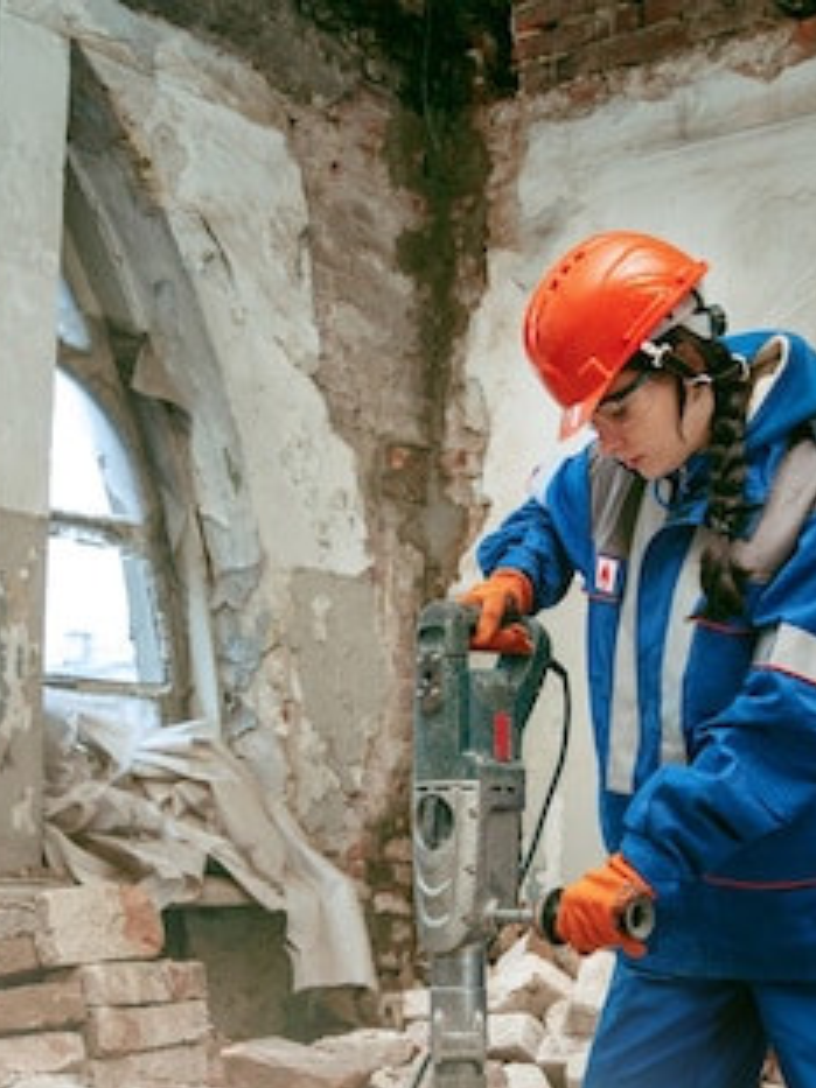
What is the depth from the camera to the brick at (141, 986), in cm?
381.6
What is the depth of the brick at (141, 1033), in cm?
377.1
